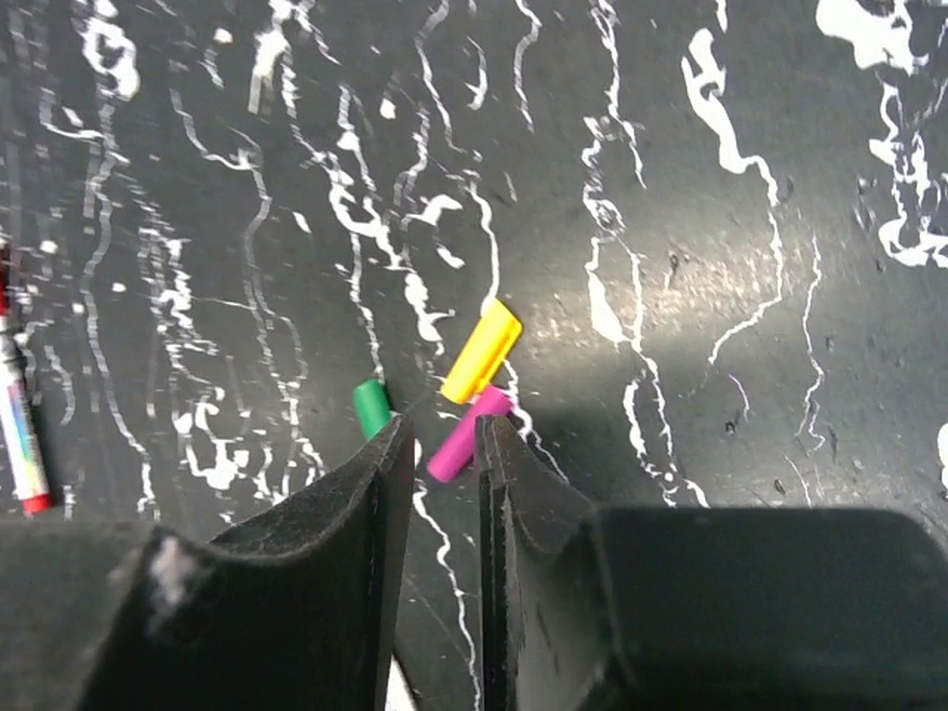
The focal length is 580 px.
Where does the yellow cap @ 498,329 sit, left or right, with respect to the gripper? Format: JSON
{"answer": "right"}

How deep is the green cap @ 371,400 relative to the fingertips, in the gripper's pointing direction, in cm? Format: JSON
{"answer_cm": 5.3}

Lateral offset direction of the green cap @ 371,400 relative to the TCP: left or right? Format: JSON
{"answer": "left"}

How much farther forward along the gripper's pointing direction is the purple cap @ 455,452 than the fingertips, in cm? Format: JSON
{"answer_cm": 3.1}

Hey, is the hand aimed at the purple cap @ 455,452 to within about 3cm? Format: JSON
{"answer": false}

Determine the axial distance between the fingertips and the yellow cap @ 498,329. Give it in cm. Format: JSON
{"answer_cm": 6.5}

